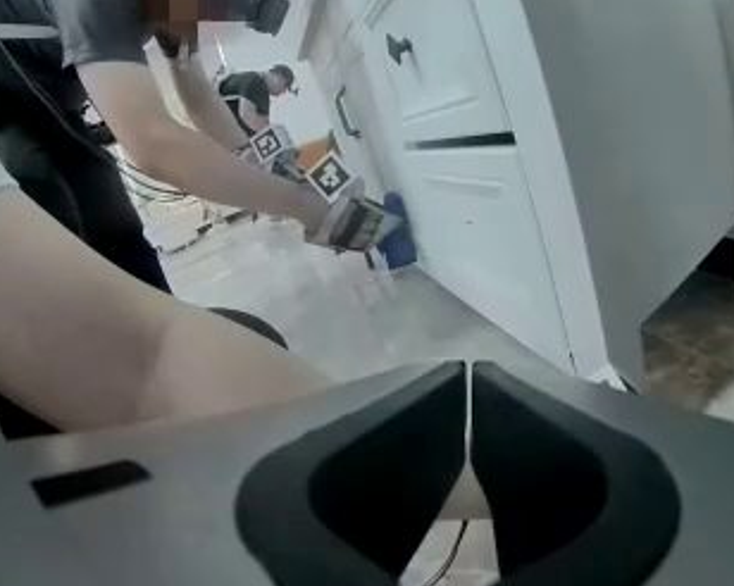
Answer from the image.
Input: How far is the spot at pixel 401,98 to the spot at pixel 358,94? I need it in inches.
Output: 9.0
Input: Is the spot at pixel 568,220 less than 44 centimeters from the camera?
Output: Yep
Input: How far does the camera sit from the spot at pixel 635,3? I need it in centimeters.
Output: 19.9
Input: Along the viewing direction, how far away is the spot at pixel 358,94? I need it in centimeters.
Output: 62.3
